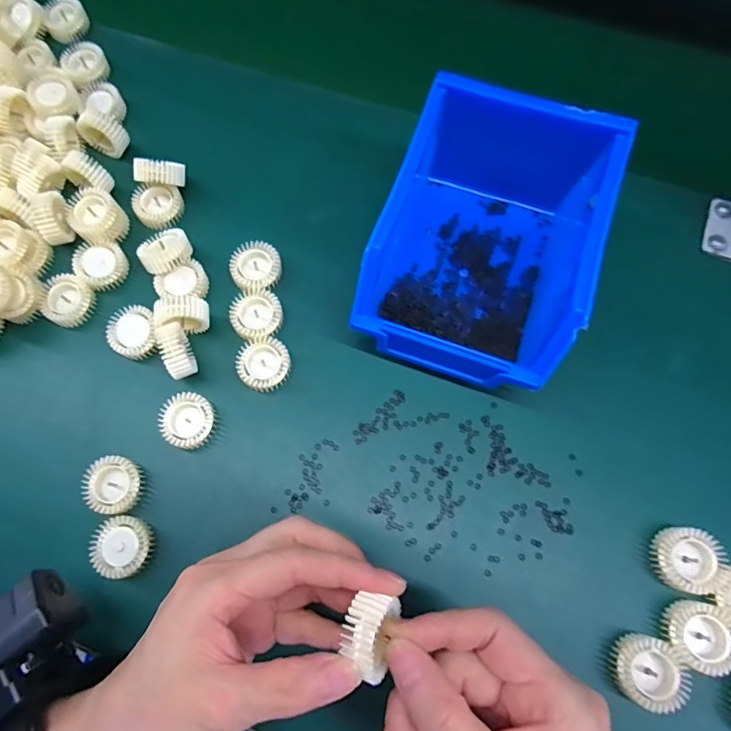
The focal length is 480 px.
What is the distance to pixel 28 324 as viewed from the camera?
0.289m

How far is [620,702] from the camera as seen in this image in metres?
0.250

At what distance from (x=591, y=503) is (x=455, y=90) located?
0.236 meters

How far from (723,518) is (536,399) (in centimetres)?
11.3

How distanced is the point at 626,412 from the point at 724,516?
0.072 meters

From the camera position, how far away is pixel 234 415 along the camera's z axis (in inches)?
11.19

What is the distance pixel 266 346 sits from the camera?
0.932 ft

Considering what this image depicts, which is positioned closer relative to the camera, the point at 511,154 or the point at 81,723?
the point at 81,723

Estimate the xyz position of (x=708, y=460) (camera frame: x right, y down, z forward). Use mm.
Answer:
(190, 54, 294)

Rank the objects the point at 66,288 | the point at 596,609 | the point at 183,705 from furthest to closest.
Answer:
the point at 66,288, the point at 596,609, the point at 183,705

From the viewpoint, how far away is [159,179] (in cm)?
30.9

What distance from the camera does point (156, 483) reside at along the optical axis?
26.8 cm

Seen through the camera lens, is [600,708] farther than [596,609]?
No

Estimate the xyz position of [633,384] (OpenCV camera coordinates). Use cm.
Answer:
(15.3, 1.2, 30.2)

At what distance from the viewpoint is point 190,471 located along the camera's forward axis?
272mm

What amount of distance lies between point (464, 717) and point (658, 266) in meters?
0.280

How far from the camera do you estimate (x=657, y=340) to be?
1.025 feet

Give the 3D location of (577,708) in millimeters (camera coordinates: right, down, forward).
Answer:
(74, 122, 178)

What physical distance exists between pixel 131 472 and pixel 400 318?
0.591 feet

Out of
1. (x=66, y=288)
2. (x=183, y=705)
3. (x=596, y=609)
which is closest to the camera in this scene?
(x=183, y=705)

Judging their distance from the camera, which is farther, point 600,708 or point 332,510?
point 332,510

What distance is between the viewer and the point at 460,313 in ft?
0.997

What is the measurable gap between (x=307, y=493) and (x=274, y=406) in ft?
0.181
